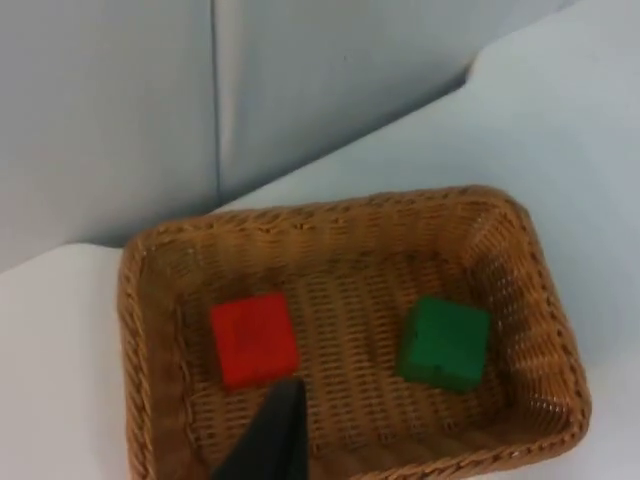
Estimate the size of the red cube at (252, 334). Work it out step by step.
Physical size ≈ 5.4 cm
Edges: (245, 299), (263, 382)
Size in the image = √((263 - 245)² + (382 - 299)²) = 85 px
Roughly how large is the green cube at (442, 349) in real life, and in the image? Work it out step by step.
Physical size ≈ 6.0 cm
Edges: (435, 386), (453, 303)
Size in the image = √((453 - 435)² + (386 - 303)²) = 85 px
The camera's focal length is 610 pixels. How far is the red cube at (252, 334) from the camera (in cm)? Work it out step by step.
Distance from the camera = focal length · physical size / size in the image = 610 · 5.4 / 85 = 38.8 cm
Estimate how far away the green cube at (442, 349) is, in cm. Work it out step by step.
Distance from the camera = focal length · physical size / size in the image = 610 · 6.0 / 85 = 43.1 cm
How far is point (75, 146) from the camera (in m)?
0.37
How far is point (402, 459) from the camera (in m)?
0.40
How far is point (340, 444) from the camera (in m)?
0.42
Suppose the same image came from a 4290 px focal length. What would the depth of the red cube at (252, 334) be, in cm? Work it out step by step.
Distance from the camera = focal length · physical size / size in the image = 4290 · 5.4 / 85 = 272.5 cm
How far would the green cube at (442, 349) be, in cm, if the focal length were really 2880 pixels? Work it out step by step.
Distance from the camera = focal length · physical size / size in the image = 2880 · 6.0 / 85 = 203.3 cm
